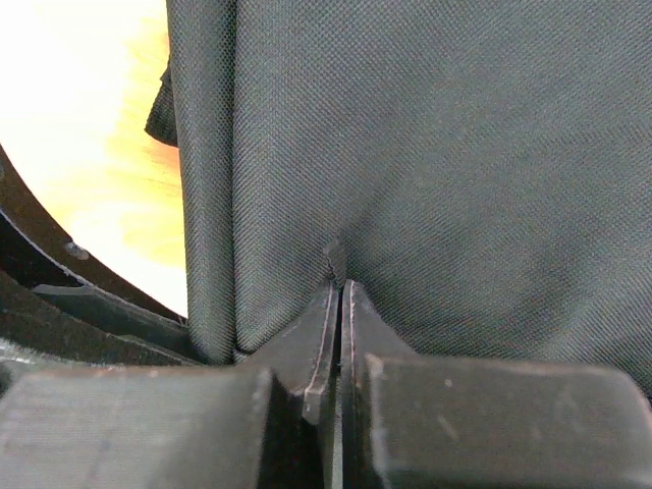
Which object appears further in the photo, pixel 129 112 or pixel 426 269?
pixel 129 112

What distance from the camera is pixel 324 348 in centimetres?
8.9

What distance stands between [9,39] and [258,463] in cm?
24.7

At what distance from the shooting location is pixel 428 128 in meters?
0.127

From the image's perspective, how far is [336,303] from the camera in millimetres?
123

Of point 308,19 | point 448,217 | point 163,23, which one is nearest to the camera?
point 308,19

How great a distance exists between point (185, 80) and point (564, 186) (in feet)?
0.374

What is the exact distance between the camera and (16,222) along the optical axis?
0.386ft

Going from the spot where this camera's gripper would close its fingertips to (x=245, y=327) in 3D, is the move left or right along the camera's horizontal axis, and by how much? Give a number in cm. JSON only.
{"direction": "left", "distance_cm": 2.6}

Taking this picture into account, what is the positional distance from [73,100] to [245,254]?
136mm

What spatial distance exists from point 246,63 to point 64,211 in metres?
0.156

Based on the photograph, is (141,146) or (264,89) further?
(141,146)

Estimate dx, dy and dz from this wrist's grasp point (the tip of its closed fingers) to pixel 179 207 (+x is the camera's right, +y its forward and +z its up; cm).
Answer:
(-7.2, 7.2, 3.6)

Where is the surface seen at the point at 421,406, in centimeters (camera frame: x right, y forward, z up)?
(0.7, 3.2, -1.2)

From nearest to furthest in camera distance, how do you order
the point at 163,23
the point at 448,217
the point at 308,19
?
the point at 308,19 < the point at 448,217 < the point at 163,23

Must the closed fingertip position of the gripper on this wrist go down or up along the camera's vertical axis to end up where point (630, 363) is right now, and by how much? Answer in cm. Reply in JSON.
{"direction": "down", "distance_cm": 2.2}

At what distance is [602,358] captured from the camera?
0.141 m

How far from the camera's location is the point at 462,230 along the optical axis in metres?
0.137

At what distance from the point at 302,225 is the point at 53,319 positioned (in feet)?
0.235

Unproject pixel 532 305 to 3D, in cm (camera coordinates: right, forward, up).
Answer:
(6.8, 14.2, -2.0)

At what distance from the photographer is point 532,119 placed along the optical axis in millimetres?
123

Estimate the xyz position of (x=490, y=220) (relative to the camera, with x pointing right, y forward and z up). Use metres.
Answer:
(0.051, 0.135, 0.007)

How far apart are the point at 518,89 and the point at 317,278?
8.3cm

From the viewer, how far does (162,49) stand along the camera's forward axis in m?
0.202

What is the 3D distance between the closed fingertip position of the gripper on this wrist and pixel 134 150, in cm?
12.9

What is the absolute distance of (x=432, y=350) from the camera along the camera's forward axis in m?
0.152

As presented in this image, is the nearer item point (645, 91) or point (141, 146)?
point (645, 91)
